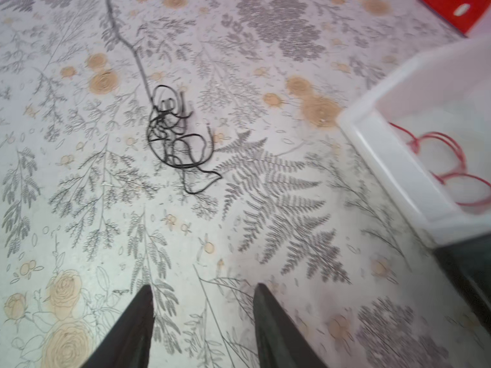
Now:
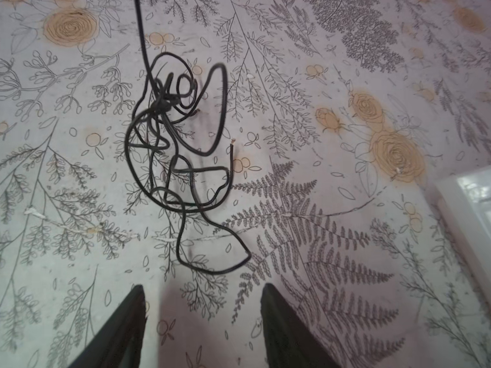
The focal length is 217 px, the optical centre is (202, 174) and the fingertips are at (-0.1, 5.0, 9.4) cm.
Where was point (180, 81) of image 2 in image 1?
[168, 102]
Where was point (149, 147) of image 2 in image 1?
[162, 139]
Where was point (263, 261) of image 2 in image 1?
[237, 187]
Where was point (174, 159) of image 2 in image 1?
[174, 142]
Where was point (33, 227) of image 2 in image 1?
[107, 191]
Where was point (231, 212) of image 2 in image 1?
[215, 164]
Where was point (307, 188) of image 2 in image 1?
[261, 142]
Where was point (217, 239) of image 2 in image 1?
[208, 180]
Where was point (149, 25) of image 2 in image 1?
[150, 69]
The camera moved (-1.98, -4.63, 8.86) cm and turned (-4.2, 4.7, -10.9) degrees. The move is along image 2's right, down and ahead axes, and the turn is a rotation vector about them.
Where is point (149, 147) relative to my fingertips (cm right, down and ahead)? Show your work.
Same point in image 1: (162, 139)
Lens distortion: small
With the camera's turn undone = (162, 139) rotated by (4.2, -4.7, 10.9) degrees = (152, 113)
Parallax in y = 113 - 147 = -34 px
Pixels from centre = 113 - 174 = -61 px
Depth = (focal length * move down - pixels from centre * move ahead) / parallax = (217 * (-4.63) - (-61) * 8.86) / (-34) = (-1004.71 - (-540.46)) / (-34) = -464.25 / (-34) = 13.7 cm
Right of the camera = (x - centre x) * depth / focal length = (149 - 202) * 13.7 / 217 = -3.3 cm
Down from the camera = (y - centre y) * depth / focal length = (147 - 174) * 13.7 / 217 = -1.7 cm
From the fingertips = (right, down, depth) - fingertips = (-3.3, -1.7, 13.7) - (-0.1, 5.0, 9.4) = (-3.2, -6.7, 4.3) cm
Would the fingertips close on that exact spot? no
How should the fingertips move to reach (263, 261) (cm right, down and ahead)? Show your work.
Same point in image 1: (237, 187)
Lens distortion: small
With the camera's turn undone = (237, 187) rotated by (4.2, -4.7, 10.9) degrees = (217, 176)
Parallax in y = 176 - 261 = -85 px
Pixels from centre = 176 - 174 = 2 px
Depth = (focal length * move down - pixels from centre * move ahead) / parallax = (217 * (-4.63) - 2 * 8.86) / (-85) = (-1004.71 - 17.72) / (-85) = -1022.43 / (-85) = 12.0 cm
Right of the camera ≈ 3.4 cm
Down from the camera ≈ 4.5 cm
From the fingertips = (right, down, depth) - fingertips = (3.4, 4.5, 12.0) - (-0.1, 5.0, 9.4) = (3.5, -0.5, 2.6) cm
Would the fingertips close on that exact spot? no
